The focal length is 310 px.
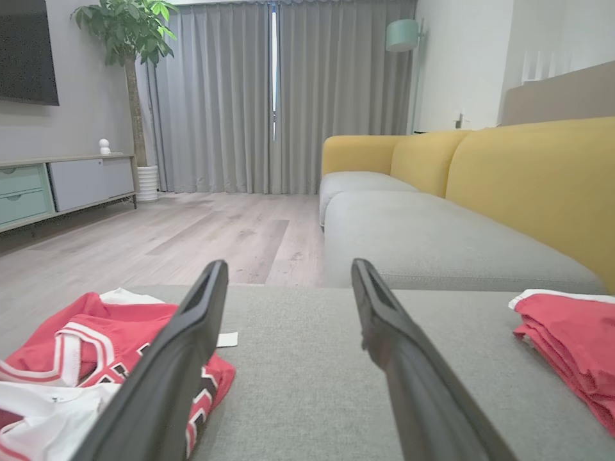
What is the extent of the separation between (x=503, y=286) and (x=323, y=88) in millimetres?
3387

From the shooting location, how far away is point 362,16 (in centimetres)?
339.8

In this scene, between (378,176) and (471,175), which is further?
(378,176)

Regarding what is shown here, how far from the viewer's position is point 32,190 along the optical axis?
5.686 ft

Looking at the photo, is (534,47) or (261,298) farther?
(534,47)

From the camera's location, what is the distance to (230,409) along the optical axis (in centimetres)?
24.8

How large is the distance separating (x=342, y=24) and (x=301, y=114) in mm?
1010

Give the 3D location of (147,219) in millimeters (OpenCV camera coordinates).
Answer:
(-1286, -91, 2435)

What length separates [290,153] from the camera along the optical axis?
3.75 meters

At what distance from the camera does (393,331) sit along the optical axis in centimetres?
7.3

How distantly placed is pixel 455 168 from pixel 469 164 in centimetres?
14.5

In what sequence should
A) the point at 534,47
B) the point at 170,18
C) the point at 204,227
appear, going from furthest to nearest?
the point at 170,18 → the point at 204,227 → the point at 534,47

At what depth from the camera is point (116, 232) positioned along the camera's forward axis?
2.09m

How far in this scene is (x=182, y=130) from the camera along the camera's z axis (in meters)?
3.69

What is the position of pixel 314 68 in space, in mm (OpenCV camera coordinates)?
(71, -1784, 3524)

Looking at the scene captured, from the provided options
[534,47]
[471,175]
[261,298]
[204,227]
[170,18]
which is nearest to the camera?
[261,298]

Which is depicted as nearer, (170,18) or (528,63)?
(528,63)

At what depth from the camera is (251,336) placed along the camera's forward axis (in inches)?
13.61

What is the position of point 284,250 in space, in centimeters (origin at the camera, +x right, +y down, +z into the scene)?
(-13.3, 11.8, 181.6)

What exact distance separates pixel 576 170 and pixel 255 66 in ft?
11.23

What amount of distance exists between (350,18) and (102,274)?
347.1 cm

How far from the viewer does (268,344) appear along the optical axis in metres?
0.33

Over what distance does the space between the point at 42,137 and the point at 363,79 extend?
3.07 meters
